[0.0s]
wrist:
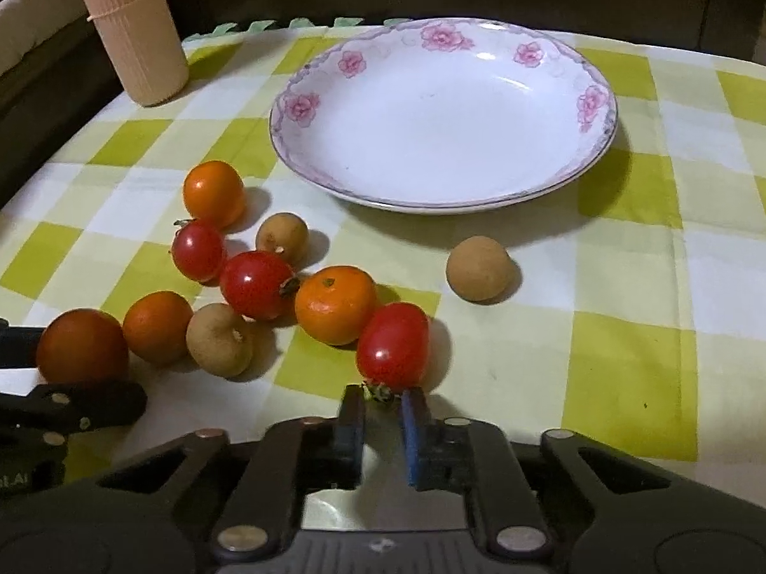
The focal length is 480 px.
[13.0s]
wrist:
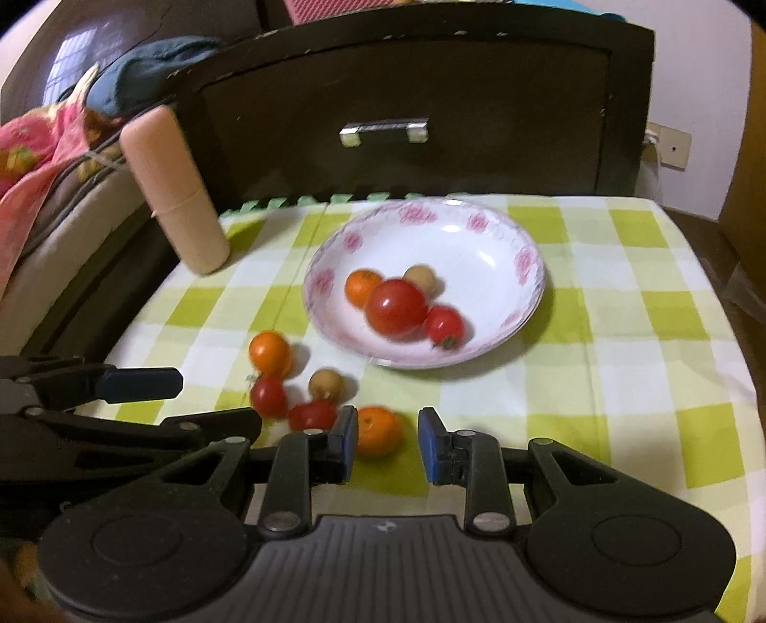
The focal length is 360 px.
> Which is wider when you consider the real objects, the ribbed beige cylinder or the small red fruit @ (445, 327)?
ribbed beige cylinder
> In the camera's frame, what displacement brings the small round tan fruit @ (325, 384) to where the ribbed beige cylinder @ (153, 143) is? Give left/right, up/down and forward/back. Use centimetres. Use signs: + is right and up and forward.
-16.5, 19.8, 0.5
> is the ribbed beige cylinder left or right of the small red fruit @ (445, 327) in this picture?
left
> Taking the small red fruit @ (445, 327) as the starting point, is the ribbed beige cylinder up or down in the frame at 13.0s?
up
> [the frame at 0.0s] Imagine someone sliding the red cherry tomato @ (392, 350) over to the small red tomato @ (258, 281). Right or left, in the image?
left
